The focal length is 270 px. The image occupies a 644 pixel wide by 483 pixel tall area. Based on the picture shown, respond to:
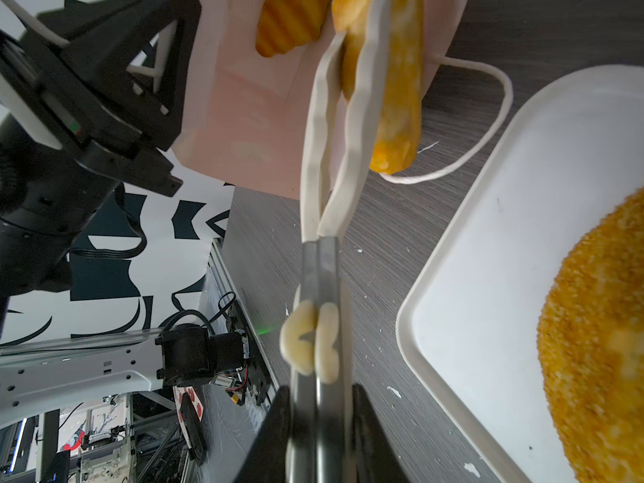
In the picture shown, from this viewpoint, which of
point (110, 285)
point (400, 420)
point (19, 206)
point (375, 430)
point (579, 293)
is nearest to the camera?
point (375, 430)

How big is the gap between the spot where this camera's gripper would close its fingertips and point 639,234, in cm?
14.6

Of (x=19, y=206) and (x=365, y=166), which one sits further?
(x=19, y=206)

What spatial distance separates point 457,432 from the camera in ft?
0.69

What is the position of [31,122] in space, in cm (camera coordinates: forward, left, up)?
(13.4, 14.4, 5.6)

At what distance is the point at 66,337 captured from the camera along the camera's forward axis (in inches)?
25.56

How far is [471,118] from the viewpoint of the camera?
212mm

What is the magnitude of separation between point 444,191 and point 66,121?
0.25 metres

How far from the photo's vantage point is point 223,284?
649 millimetres

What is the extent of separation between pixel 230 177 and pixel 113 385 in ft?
1.12

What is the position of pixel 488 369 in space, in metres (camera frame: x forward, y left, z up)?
(0.194, -0.119, -0.086)

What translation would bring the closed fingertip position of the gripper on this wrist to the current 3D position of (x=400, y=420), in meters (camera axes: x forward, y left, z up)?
(0.158, -0.075, -0.106)

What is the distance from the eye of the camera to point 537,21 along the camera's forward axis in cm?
18.1

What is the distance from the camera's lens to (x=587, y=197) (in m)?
0.16

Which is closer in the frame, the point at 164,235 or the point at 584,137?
the point at 584,137

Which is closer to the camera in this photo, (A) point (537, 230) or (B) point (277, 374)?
(A) point (537, 230)

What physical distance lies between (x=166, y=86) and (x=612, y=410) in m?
0.28

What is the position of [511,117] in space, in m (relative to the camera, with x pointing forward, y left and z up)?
(0.190, -0.133, 0.081)

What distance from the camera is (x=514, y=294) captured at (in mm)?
183

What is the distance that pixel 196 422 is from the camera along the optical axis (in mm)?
732

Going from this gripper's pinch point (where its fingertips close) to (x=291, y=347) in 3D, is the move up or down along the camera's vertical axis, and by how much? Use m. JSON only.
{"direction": "up", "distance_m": 0.022}

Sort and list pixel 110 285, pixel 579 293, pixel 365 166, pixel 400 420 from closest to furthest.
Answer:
pixel 365 166 < pixel 579 293 < pixel 400 420 < pixel 110 285

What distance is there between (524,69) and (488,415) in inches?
8.95

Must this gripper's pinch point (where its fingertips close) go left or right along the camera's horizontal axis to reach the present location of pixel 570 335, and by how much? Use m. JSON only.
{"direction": "right", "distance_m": 0.115}

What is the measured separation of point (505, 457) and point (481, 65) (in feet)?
0.86

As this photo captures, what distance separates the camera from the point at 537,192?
176mm
